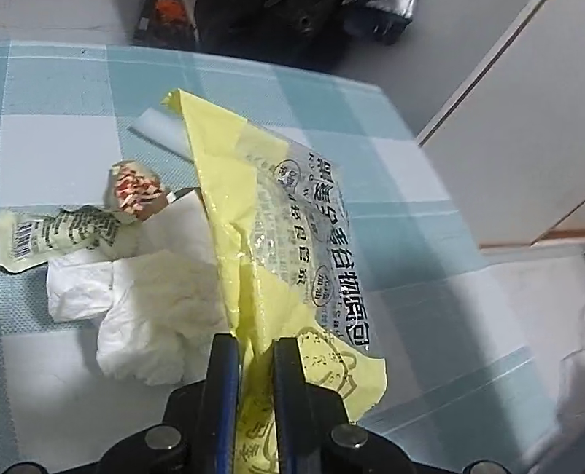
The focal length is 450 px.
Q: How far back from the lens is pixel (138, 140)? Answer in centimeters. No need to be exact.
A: Roughly 26 centimeters from the viewpoint.
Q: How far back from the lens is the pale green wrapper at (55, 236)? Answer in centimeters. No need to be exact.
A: Roughly 18 centimeters from the viewpoint.
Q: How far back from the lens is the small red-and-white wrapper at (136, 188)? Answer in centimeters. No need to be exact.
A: Roughly 22 centimeters from the viewpoint.
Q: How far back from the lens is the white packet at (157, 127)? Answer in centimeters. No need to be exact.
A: Roughly 26 centimeters from the viewpoint.
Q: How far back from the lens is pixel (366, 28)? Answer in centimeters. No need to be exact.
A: Roughly 47 centimeters from the viewpoint.
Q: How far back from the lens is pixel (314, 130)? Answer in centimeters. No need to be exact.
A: Roughly 35 centimeters from the viewpoint.
